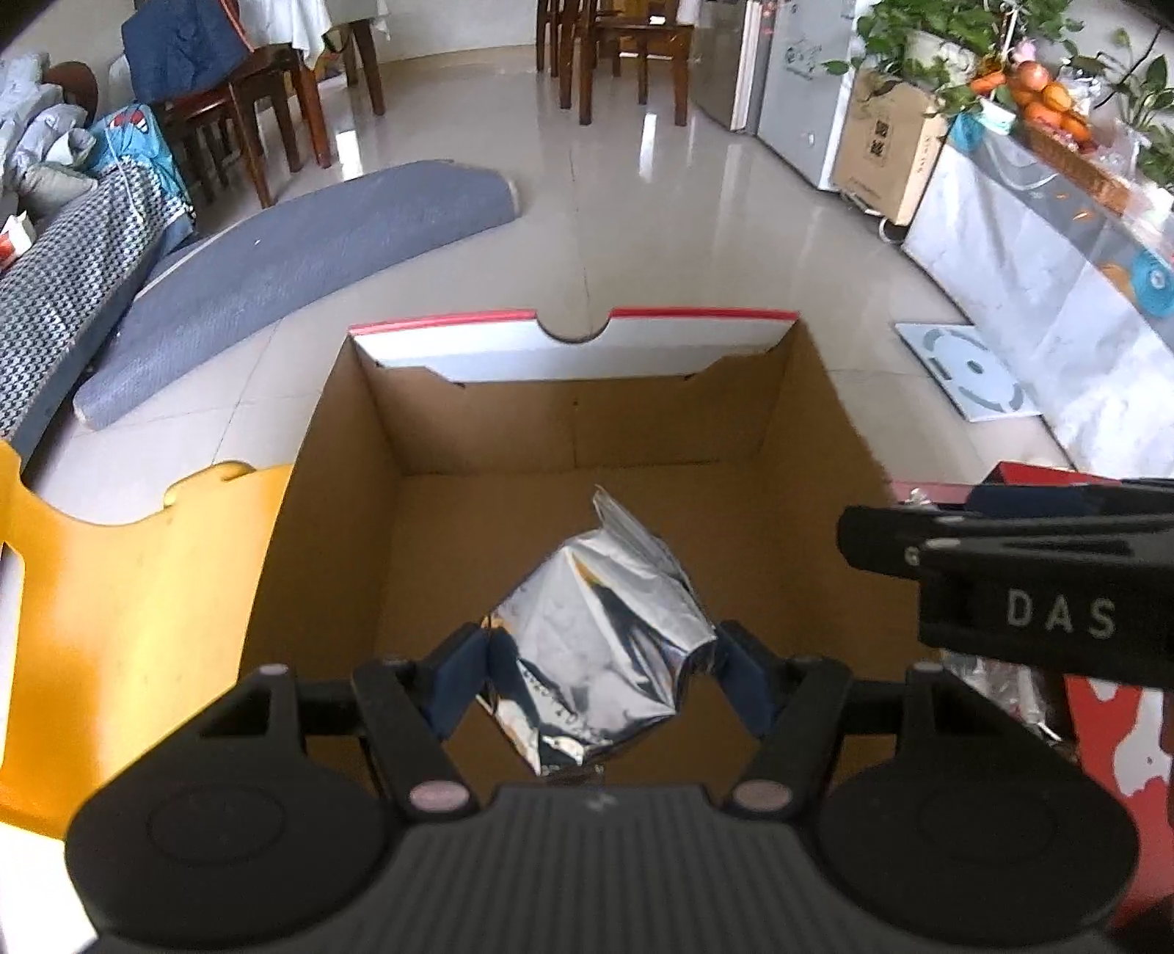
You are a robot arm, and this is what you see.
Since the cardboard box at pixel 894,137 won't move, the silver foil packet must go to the right in the image to meet it.
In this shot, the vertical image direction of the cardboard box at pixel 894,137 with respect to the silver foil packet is up.
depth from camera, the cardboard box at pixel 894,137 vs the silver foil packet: farther
